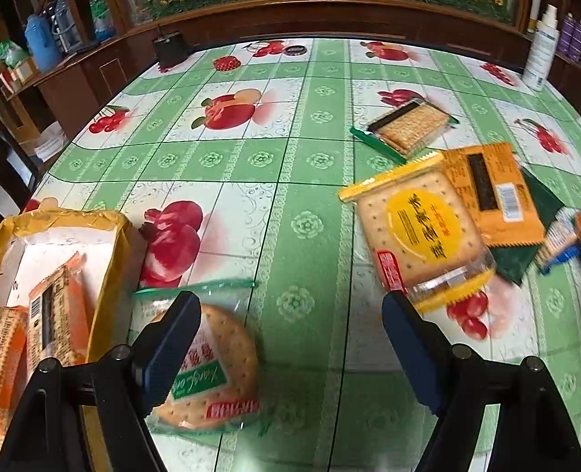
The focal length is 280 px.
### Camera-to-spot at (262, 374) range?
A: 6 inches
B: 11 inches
A

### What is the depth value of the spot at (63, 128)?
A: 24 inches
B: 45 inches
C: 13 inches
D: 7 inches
B

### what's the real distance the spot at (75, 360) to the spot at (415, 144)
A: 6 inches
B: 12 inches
B

